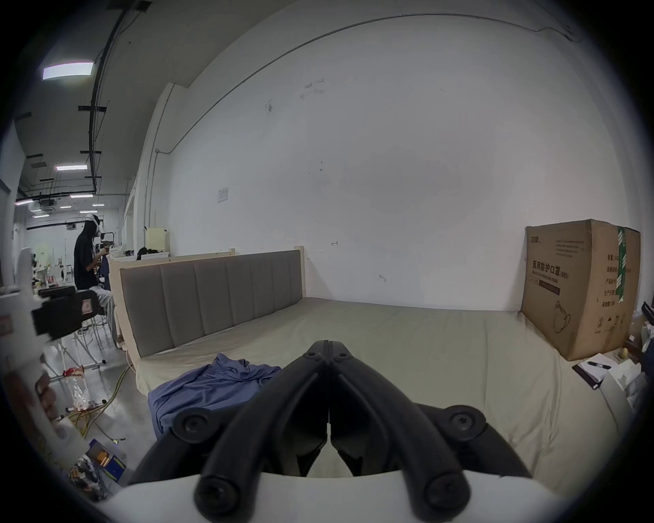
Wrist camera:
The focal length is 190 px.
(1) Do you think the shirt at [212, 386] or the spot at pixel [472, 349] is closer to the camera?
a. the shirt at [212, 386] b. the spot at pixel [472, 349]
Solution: a. the shirt at [212, 386]
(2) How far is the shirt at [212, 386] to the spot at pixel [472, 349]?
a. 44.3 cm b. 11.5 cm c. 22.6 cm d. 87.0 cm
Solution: d. 87.0 cm
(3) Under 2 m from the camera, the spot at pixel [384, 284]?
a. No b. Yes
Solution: b. Yes
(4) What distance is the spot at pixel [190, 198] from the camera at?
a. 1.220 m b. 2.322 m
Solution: b. 2.322 m
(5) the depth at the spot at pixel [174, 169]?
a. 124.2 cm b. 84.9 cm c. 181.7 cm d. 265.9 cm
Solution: d. 265.9 cm
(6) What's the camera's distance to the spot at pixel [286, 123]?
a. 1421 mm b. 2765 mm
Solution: a. 1421 mm
